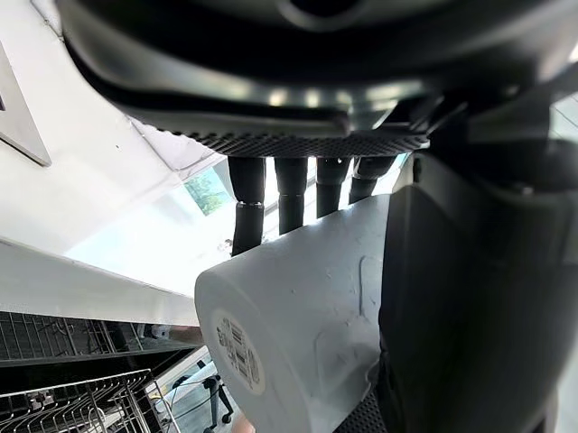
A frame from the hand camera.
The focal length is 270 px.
Operator: Is the surface at 339,218 at a shallower depth than the surface at 119,95?
Robot: No
Operator: The surface at 237,259 or the surface at 251,121, farther from camera?
Robot: The surface at 237,259
Operator: Need depth of the surface at 360,291 from the camera. I need it in inches.
Robot: 3.2 inches
Operator: Depth of the surface at 113,47 from the viewer in inches?
Robot: 1.7 inches
Operator: What distance separates the surface at 30,265 from the camera in inches?
Robot: 4.6 inches
Operator: How much is the distance from the surface at 30,265 to the surface at 251,121 in inches?
Robot: 5.2 inches
Operator: Find the real distance, not the image one, between the surface at 360,291 and the surface at 339,218. I need it in inches.
Robot: 1.4 inches
